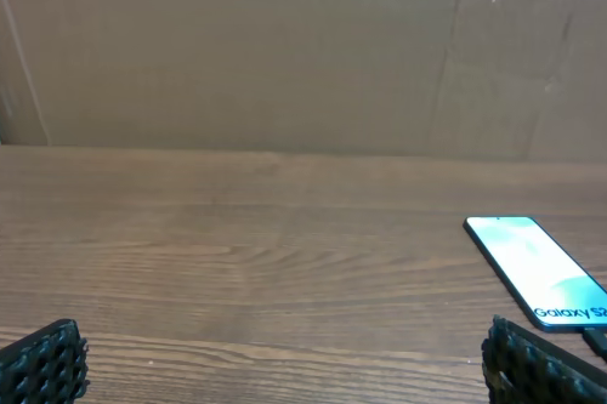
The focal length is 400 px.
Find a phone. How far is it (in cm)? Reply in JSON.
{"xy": [566, 303], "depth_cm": 32.1}
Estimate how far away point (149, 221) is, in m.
0.455
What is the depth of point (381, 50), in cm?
54.0
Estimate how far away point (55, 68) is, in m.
0.618
